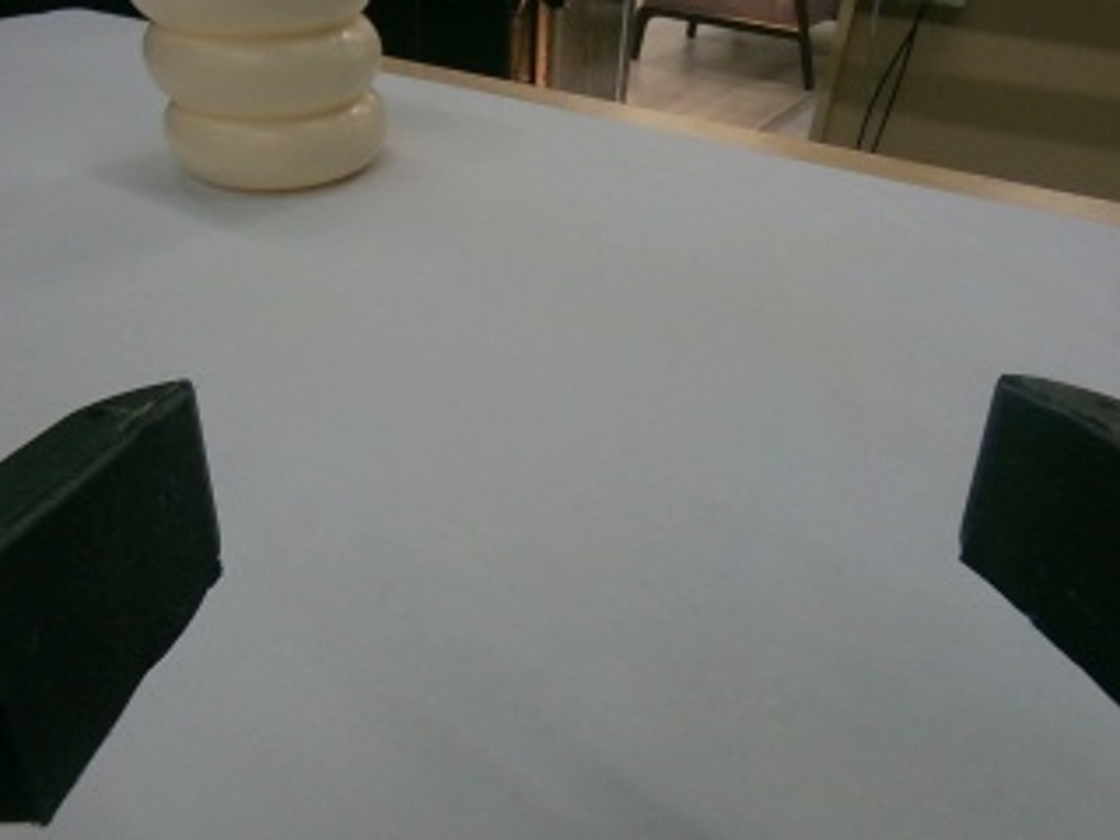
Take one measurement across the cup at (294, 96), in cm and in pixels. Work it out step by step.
Actual size ≈ 9.0 cm
Endpoints: (166, 96), (376, 96)
Size in the image = 376 − 166 = 210 px
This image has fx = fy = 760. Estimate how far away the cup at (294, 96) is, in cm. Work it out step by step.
Distance = focal length × actual size ÷ size in the image = 760 × 9.0 ÷ 210 = 32.6 cm
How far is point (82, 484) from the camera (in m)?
0.067
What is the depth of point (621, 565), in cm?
17.8
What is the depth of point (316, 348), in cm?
24.7
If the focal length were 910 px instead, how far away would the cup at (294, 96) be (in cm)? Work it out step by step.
Distance = focal length × actual size ÷ size in the image = 910 × 9.0 ÷ 210 = 39.0 cm
